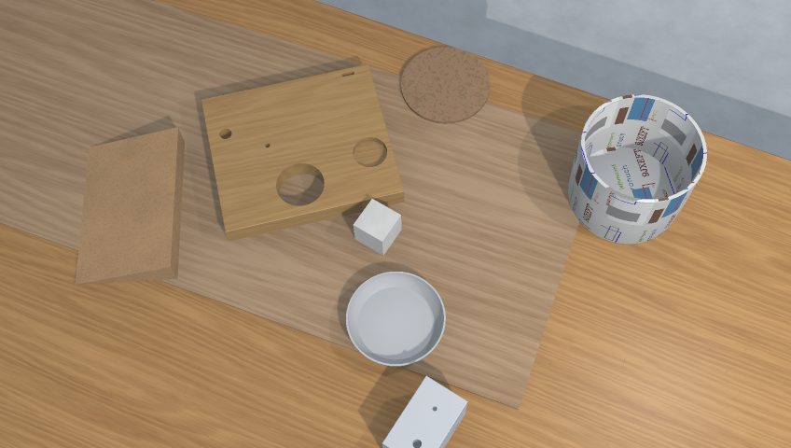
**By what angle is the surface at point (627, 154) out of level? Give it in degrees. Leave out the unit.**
0

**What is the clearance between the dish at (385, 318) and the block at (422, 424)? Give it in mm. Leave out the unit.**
21

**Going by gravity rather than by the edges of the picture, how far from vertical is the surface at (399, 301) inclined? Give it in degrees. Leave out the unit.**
90

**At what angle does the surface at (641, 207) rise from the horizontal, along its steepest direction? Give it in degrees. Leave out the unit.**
90

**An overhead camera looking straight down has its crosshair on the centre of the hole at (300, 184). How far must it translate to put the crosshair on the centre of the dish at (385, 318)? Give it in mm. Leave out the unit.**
163

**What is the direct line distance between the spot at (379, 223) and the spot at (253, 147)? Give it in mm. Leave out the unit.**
153

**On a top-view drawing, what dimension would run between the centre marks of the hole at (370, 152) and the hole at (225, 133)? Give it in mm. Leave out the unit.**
145

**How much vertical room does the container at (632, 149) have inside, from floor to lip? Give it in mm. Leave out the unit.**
87

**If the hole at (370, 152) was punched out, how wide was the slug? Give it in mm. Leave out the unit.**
33

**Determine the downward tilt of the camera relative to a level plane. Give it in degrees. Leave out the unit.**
65

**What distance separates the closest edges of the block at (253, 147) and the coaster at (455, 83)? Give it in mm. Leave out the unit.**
28

